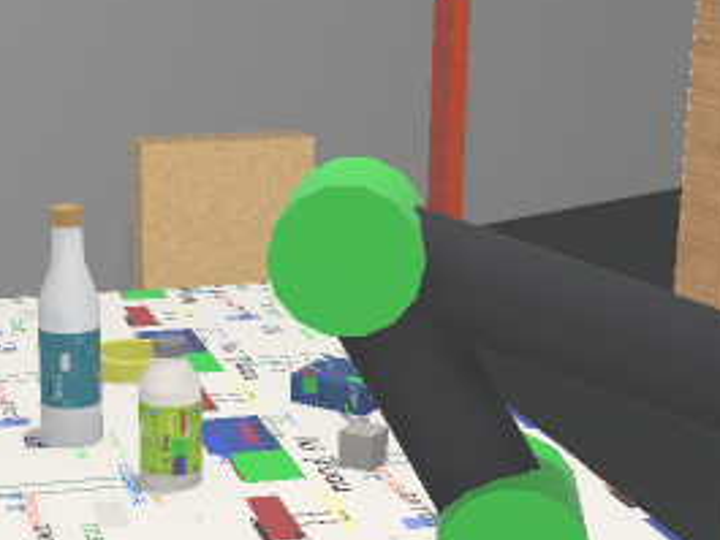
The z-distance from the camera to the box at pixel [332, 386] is 1.53m.
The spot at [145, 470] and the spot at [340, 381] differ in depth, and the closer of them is the spot at [145, 470].
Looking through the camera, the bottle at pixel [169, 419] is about 1.29m away.
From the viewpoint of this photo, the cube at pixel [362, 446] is 1.37m away.
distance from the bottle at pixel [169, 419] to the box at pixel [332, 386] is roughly 0.27m
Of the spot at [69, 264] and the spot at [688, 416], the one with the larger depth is the spot at [69, 264].
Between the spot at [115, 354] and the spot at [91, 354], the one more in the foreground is the spot at [91, 354].
